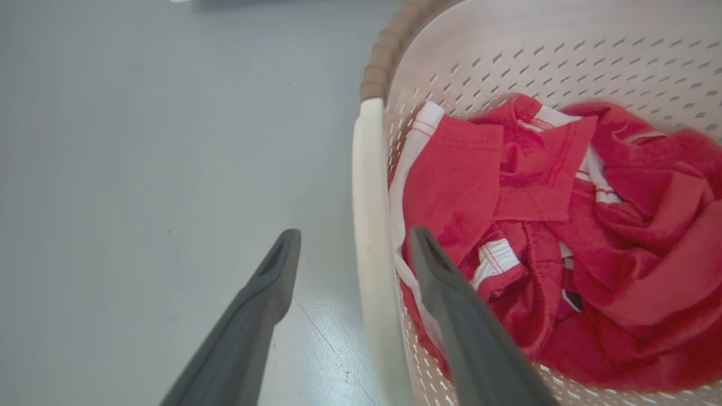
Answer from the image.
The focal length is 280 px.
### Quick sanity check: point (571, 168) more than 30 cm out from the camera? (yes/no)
no

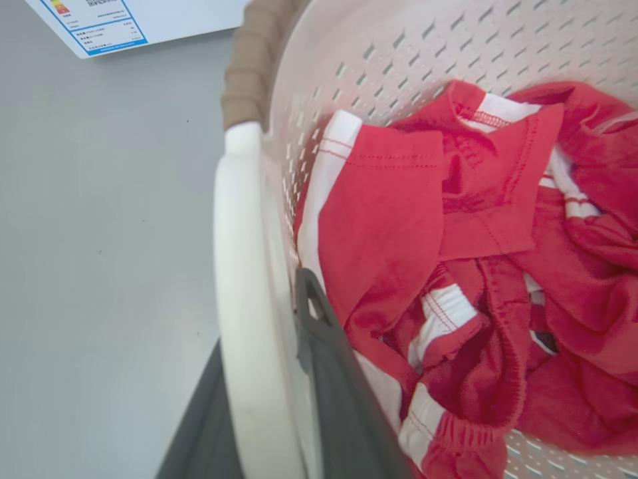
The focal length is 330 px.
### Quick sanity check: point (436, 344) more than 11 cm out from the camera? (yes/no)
yes

